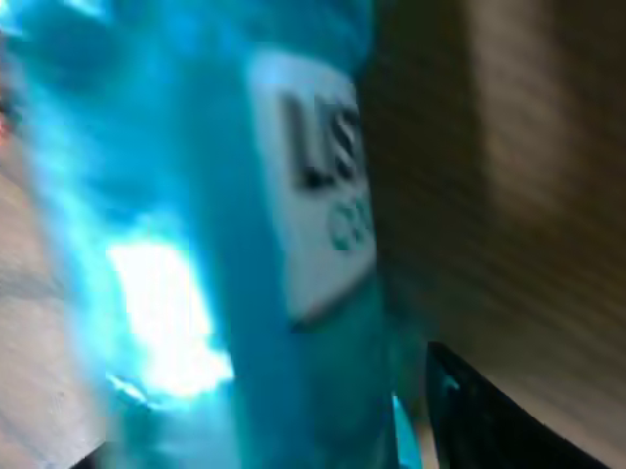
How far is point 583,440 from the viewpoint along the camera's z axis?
0.104 meters

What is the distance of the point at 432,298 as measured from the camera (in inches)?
4.02

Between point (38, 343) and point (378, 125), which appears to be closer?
point (378, 125)

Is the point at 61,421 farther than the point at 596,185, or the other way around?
the point at 61,421

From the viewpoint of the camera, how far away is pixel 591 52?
8.7 cm

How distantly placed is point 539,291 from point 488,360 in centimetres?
2.1

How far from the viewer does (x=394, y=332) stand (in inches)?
4.15

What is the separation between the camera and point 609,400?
3.97 inches

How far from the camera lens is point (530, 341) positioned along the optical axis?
101mm

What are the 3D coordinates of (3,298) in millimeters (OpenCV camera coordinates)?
(-89, 19, 119)

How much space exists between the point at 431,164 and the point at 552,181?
0.027 m

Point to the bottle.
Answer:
(223,235)

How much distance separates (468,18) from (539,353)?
0.257ft

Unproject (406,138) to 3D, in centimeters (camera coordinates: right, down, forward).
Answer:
(2.1, -2.2, 9.6)

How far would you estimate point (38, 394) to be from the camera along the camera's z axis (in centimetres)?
12.4

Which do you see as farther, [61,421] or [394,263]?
[61,421]

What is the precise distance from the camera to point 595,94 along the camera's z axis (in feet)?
0.290

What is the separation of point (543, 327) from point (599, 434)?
0.102ft
